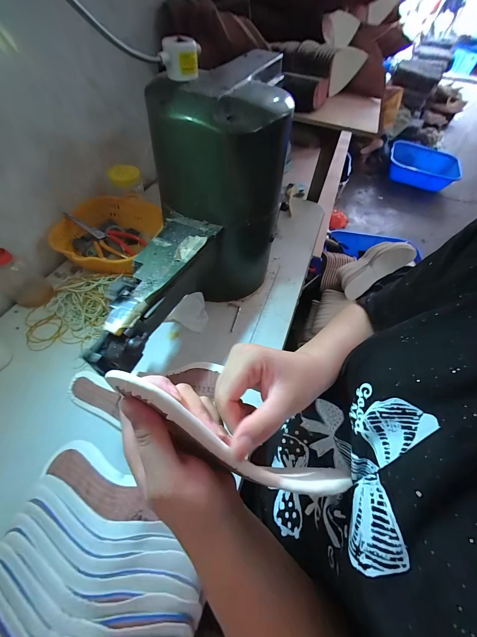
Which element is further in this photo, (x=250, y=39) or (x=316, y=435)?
(x=250, y=39)

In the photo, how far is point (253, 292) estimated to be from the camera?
0.55 m

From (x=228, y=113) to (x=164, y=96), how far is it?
0.09m

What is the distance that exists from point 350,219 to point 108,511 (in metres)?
2.11

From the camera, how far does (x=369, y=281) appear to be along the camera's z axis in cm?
90.6

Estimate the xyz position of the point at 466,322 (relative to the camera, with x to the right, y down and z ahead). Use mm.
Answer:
(170, 3, 185)

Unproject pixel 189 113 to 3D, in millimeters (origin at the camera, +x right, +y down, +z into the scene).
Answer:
(-57, -238, 287)

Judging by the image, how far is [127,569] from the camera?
0.26 meters

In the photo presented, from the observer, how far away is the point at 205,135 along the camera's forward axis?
302 mm

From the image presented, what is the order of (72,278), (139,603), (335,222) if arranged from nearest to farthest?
(139,603)
(72,278)
(335,222)

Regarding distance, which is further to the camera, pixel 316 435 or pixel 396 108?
pixel 396 108

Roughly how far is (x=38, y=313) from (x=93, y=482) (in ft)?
1.09

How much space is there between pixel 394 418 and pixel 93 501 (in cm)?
35.0

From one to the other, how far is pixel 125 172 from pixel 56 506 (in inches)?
25.14

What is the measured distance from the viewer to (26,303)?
1.568 feet

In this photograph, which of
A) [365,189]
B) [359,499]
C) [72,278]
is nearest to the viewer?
[359,499]

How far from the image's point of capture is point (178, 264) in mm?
334

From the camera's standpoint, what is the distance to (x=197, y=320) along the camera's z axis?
0.50 meters

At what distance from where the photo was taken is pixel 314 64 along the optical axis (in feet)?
2.17

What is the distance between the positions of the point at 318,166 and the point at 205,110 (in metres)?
0.51

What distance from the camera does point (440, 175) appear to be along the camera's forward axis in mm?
1996

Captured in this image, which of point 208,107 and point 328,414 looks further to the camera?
point 208,107

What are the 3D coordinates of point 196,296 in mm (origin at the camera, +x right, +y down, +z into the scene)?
(-83, -43, 494)
